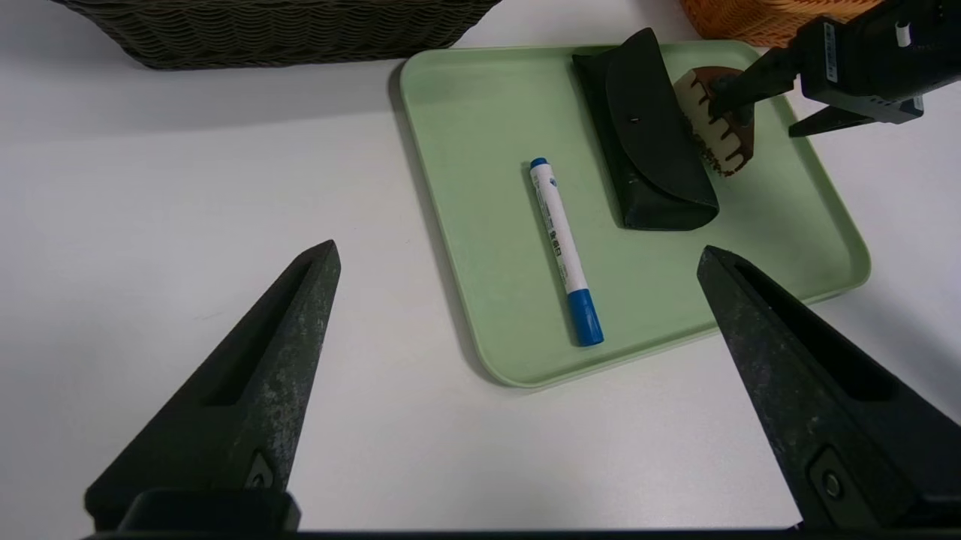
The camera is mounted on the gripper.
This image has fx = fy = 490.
In the comparison between the brown basket at (182, 34) and the smooth green tray, the closer to the camera is the brown basket.
Edge to edge, the black pouch spans 70 mm.
The camera's distance to the black pouch comes out to 372 mm.
